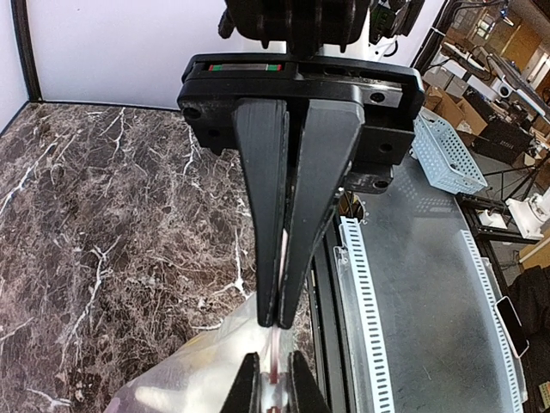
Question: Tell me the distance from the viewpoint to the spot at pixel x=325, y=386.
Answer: 37.3 cm

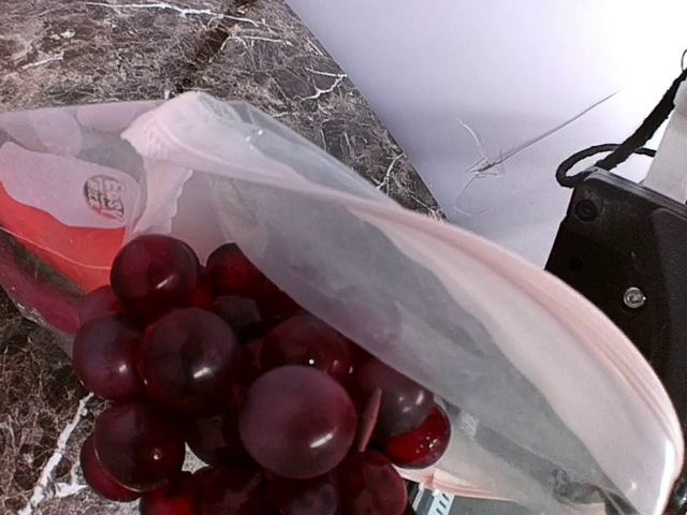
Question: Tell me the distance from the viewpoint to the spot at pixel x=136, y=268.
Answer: 8.6 cm

